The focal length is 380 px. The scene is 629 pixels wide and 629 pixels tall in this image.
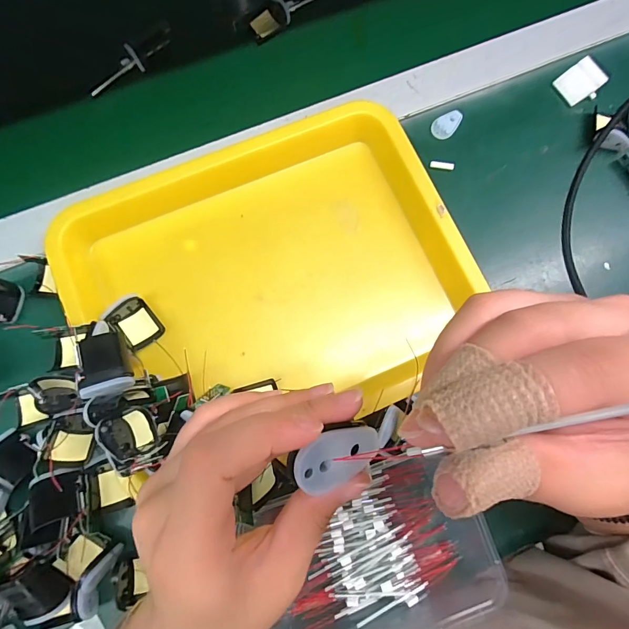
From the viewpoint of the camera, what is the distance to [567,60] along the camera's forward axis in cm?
38.9

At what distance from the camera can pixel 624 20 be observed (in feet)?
1.293

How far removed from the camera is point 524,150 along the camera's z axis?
0.386 m

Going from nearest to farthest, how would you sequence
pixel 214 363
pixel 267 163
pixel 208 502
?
pixel 208 502
pixel 214 363
pixel 267 163

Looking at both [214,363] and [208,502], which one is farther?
[214,363]

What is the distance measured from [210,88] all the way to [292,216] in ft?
0.638

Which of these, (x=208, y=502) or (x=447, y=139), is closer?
(x=208, y=502)

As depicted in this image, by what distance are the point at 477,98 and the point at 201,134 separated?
302 millimetres

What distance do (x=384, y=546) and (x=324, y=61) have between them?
0.551 meters

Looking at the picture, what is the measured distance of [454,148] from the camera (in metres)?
0.384

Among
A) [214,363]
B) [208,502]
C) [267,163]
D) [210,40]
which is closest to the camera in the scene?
[208,502]

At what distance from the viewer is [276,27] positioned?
0.408 m

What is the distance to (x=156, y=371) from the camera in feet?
1.081

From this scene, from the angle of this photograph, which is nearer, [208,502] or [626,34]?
[208,502]

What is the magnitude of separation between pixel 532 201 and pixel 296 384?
28.9cm

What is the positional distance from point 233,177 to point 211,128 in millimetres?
122

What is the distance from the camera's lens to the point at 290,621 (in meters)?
0.281

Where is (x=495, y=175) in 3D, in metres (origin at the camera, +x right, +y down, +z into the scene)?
(0.180, -0.138, 0.381)

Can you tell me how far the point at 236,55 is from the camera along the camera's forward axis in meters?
0.414

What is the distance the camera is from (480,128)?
386mm

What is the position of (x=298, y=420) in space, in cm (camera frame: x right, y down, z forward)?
(-0.5, 3.6, 13.1)

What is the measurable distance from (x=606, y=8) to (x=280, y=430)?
1.856 ft

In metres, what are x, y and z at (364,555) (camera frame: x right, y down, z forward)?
(0.039, 0.187, 0.296)
